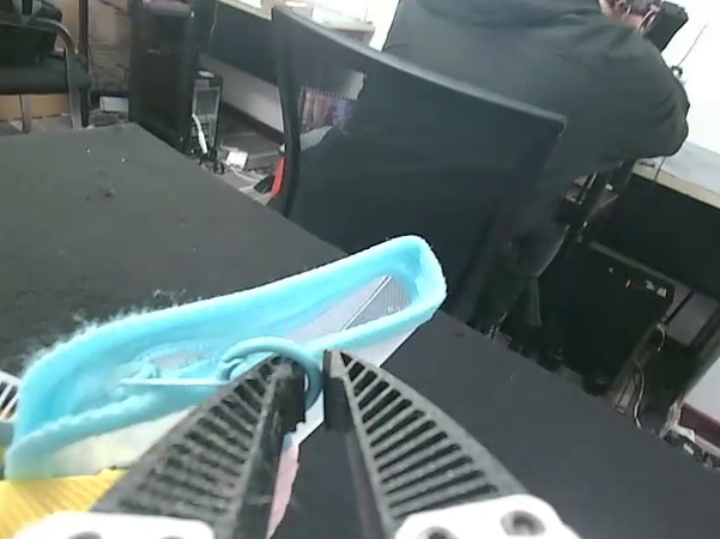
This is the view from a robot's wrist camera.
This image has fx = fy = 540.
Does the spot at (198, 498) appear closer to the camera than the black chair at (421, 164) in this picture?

Yep

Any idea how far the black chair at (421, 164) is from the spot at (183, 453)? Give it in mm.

652 mm

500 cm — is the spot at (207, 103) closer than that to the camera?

Yep

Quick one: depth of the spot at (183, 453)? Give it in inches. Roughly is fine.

4 in

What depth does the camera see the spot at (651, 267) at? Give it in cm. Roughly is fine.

131 cm

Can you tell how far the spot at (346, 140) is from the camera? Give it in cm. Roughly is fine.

75 cm

